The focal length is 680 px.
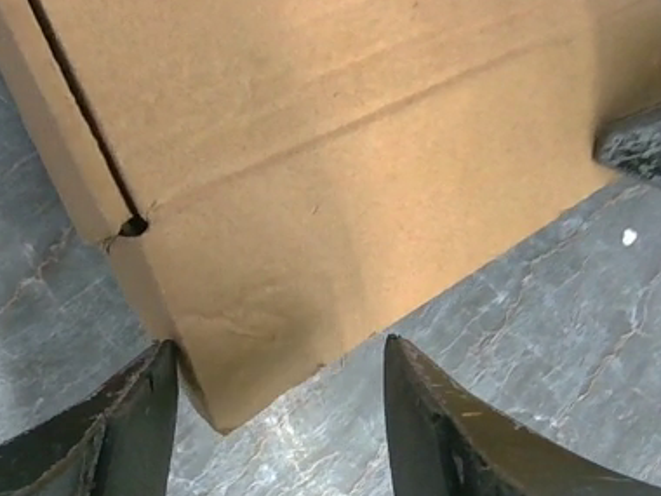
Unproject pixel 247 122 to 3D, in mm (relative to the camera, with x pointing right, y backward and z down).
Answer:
(-18, -144, -26)

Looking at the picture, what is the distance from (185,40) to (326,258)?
0.183 feet

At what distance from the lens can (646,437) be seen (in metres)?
0.273

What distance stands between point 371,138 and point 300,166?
0.067ft

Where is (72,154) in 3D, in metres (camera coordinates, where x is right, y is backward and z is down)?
(-0.050, -0.129, -0.018)

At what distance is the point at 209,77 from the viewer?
5.52 inches

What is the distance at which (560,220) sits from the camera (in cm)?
25.8

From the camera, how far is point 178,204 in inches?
5.35

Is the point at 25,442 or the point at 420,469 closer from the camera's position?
the point at 25,442

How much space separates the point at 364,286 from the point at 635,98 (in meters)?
0.110

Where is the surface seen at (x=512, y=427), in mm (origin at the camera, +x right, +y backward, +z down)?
(26, -97, 25)

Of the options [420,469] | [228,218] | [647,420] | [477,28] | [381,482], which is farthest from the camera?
[647,420]

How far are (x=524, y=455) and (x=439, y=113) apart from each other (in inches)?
4.05

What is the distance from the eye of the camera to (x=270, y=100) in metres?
0.147

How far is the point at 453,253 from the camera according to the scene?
179 millimetres

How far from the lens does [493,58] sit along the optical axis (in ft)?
0.585

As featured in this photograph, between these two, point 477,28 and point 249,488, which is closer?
point 477,28

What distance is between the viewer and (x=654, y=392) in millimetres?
275

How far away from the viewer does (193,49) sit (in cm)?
13.9

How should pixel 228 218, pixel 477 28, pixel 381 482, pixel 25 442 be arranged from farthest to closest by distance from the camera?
pixel 381 482 → pixel 477 28 → pixel 228 218 → pixel 25 442

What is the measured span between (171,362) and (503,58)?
0.374 ft

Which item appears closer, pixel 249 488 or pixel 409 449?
pixel 409 449

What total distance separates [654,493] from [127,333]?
150 millimetres
